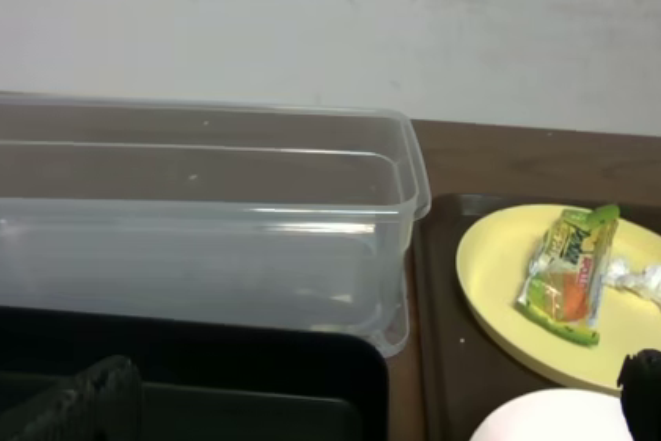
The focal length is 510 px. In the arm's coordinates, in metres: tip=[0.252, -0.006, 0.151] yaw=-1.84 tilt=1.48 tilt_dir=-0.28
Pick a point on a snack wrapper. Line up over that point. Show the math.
Snack wrapper: at (572, 270)
Going straight down, the gripper lands: below the image
Offset right in the image ≈ 0.156 m
Offset up in the image ≈ 0.226 m
Image right, in the arm's axes = (cos(yaw), sin(yaw)) = (cos(-1.84), sin(-1.84)) = (-0.266, -0.964)
Image up, in the arm's axes = (-sin(yaw), cos(yaw)) = (0.964, -0.266)
Move = offset right × image right + offset up × image up = 0.156 × (-0.266, -0.964) + 0.226 × (0.964, -0.266) = (0.176, -0.210) m
Goal = tip + move = (0.252, -0.006) + (0.176, -0.210) = (0.428, -0.216) m
Distance to move = √(0.176² + (-0.210)²) = 0.274 m
Lined up already (within 0.02 m)? 0.274 ≥ 0.02, so no
